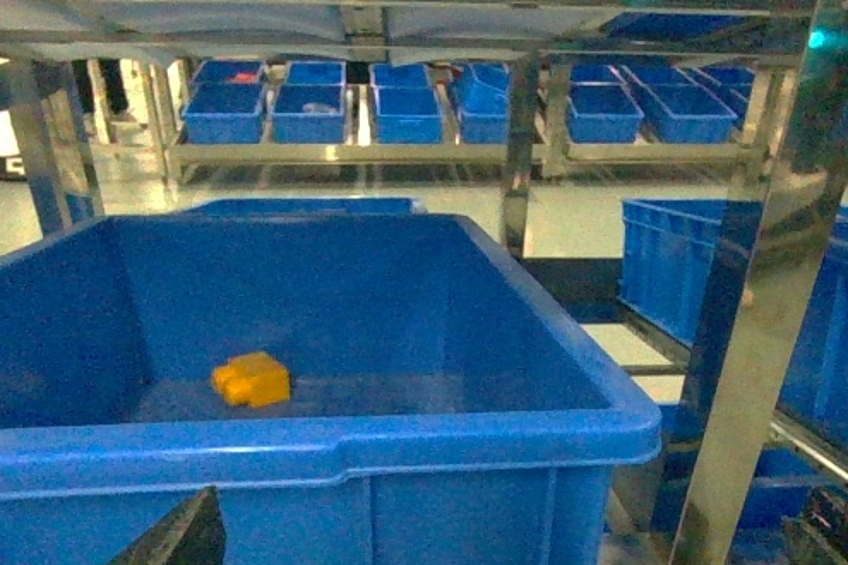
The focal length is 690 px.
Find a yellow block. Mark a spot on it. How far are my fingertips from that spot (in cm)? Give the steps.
Where the fingertips would meet: at (502, 524), depth ≈ 10.0 cm
Yellow block: at (252, 379), depth ≈ 63.3 cm
Ahead = object depth - fingertip depth = 63.3 - 10.0 = 53.3 cm
Right of the fingertips ≈ -18.3 cm
Down from the fingertips ≈ -1.2 cm
Straight-line distance = sqrt(ahead^2 + right^2 + down^2) = sqrt(53.3^2 + (-18.3)^2 + (-1.2)^2) = 56.4 cm
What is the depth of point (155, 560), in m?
0.081
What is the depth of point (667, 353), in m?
0.977
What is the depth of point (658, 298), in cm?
97.9
